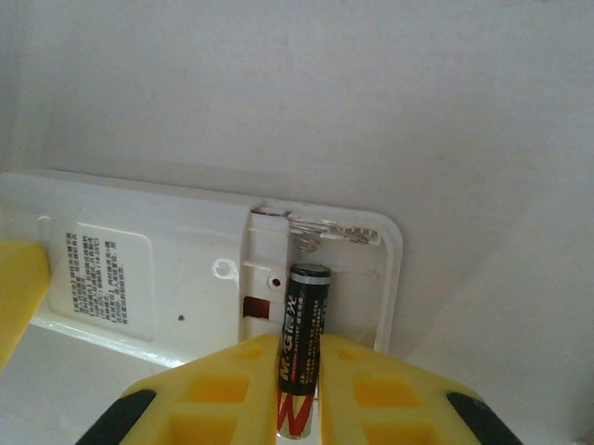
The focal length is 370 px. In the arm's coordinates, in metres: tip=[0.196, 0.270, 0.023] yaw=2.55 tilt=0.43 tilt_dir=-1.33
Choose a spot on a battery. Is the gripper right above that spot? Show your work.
Battery: pixel (308, 285)
Going straight down, the gripper lands at: (300, 352)
Error right in the image ~ 0.002 m
Error up in the image ~ 0.020 m
Image right, in the arm's axes = (cos(yaw), sin(yaw)) = (cos(2.55), sin(2.55)) = (-0.830, 0.558)
Image up, in the arm's axes = (-sin(yaw), cos(yaw)) = (-0.558, -0.830)
Move = error right * image right + error up * image up = 0.002 * (-0.830, 0.558) + 0.020 * (-0.558, -0.830) = (-0.013, -0.015) m
Target = tip + move = (0.196, 0.270) + (-0.013, -0.015) = (0.183, 0.255) m
Length of the move = sqrt((-0.013)**2 + (-0.015)**2) = 0.01985 m
Lined up (within 0.02 m)? 0.01985 < 0.02, so yes
